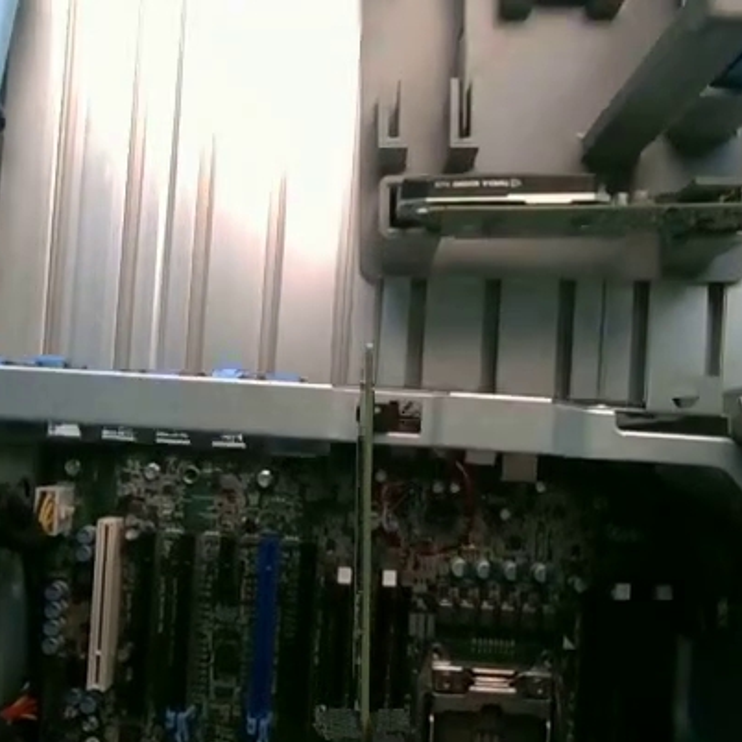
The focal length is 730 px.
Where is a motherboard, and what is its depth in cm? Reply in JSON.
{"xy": [202, 586], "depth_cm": 37.5}
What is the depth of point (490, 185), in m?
0.31
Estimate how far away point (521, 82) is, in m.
0.38
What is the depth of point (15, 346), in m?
0.39
